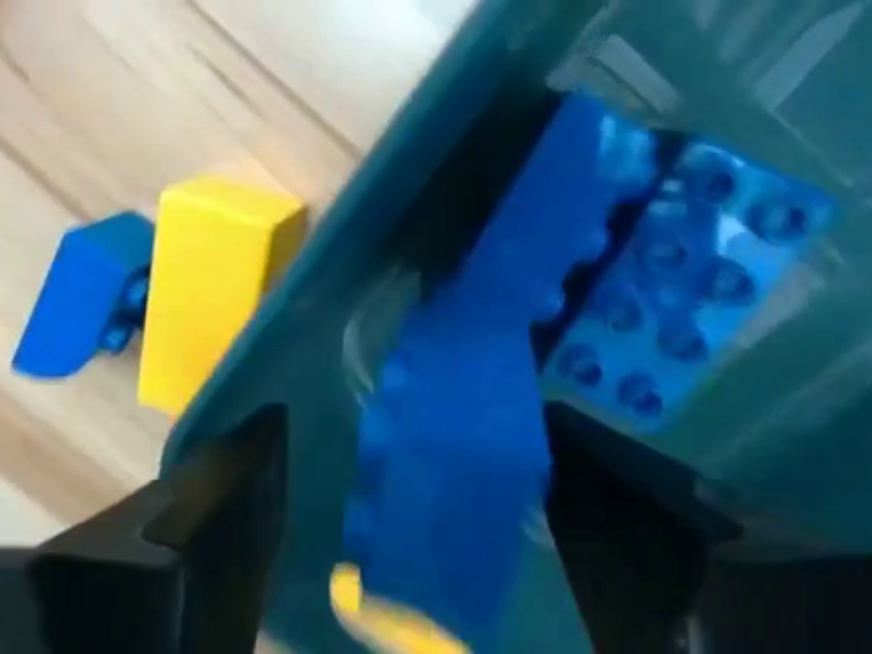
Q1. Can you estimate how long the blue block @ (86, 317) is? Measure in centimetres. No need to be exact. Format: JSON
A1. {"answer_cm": 5}

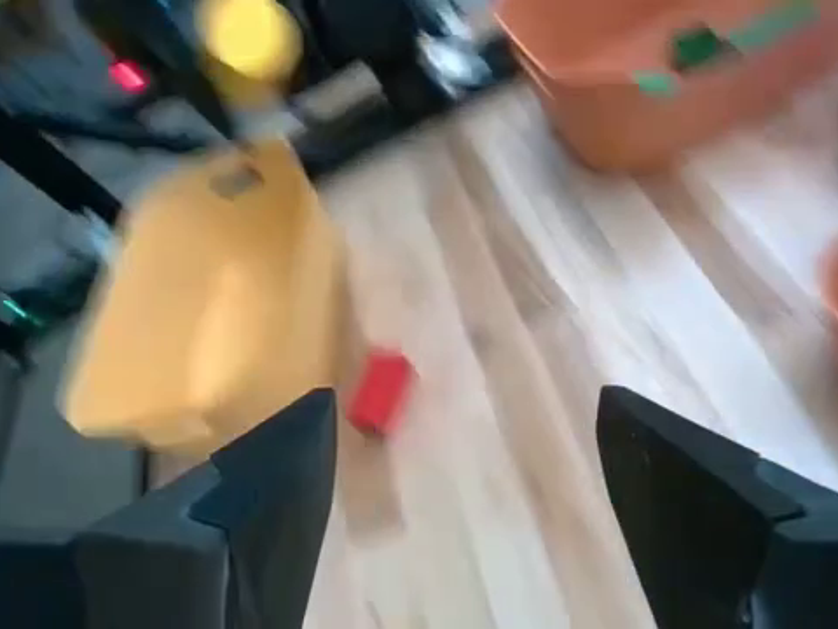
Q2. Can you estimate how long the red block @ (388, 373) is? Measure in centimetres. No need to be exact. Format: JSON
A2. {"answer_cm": 6}

